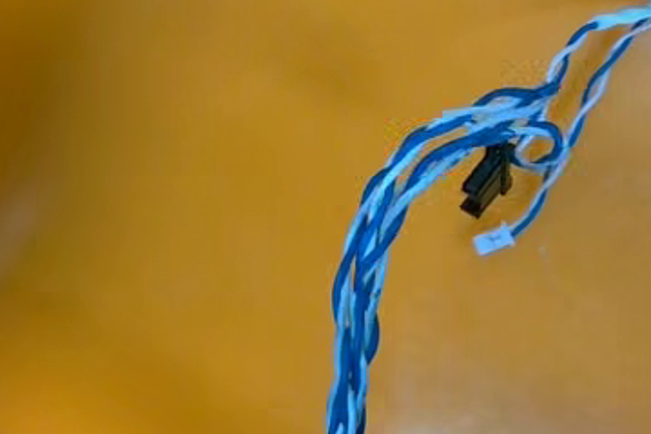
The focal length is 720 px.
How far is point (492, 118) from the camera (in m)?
0.16
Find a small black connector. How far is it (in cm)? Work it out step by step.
Location: (488, 180)
Endpoints: (468, 212), (514, 143)
Size in pixels = √((514 − 468)² + (212 − 143)²) = 83 px
True size ≈ 1.9 cm
Distance from the camera = focal length × true size / size in pixels = 720 × 1.9 / 83 = 16.5 cm
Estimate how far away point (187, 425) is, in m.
0.19
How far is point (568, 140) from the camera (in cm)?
15.9
